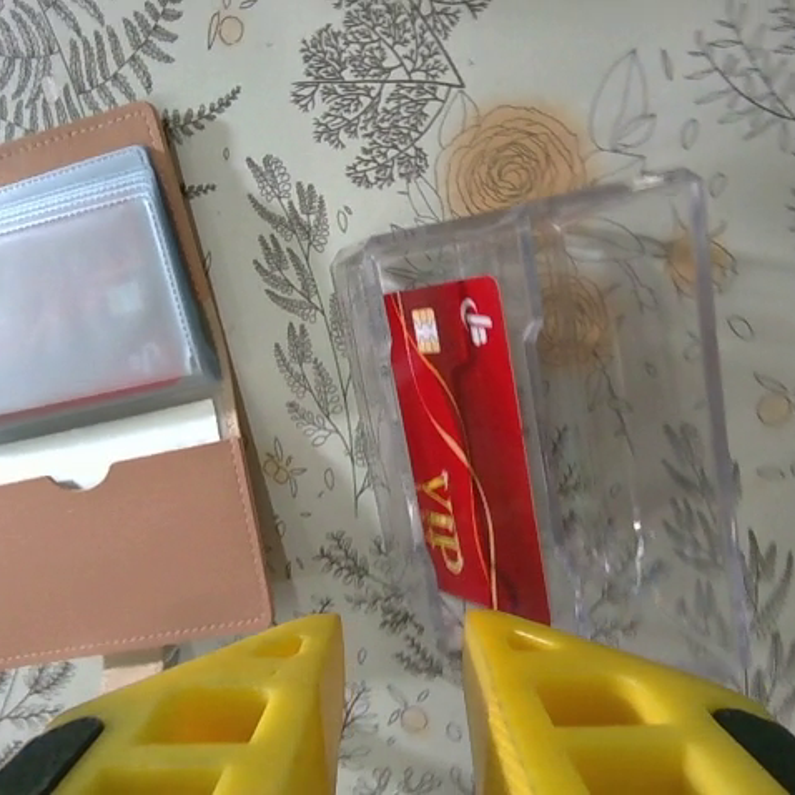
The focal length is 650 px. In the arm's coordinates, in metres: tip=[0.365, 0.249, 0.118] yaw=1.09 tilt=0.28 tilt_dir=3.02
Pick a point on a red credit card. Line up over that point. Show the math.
Red credit card: pixel (466, 454)
Where the gripper would land: (429, 476)
Offset right in the picture ≈ 0.010 m
Offset up in the picture ≈ 0.009 m
Picture right, in the arm's axes = (cos(yaw), sin(yaw)) = (cos(1.09), sin(1.09)) = (0.462, 0.887)
Picture up, in the arm's axes = (-sin(yaw), cos(yaw)) = (-0.887, 0.462)
Move = offset right × picture right + offset up × picture up = 0.010 × (0.462, 0.887) + 0.009 × (-0.887, 0.462) = (-0.003, 0.013) m
Goal = tip + move = (0.365, 0.249) + (-0.003, 0.013) = (0.362, 0.262) m
Distance to move = √((-0.003)² + 0.013²) = 0.013 m
Lined up before moving (within 0.02 m)? 0.013 < 0.02, so yes
